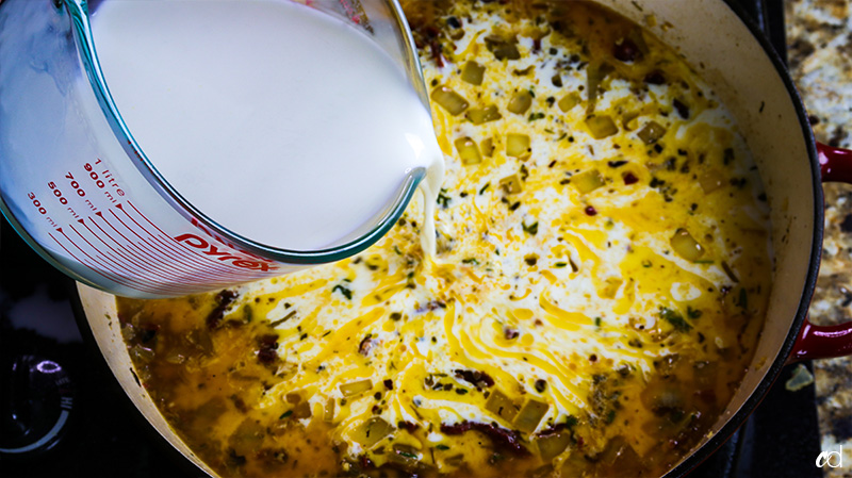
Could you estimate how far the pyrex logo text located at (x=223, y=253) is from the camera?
about 40.3 centimeters
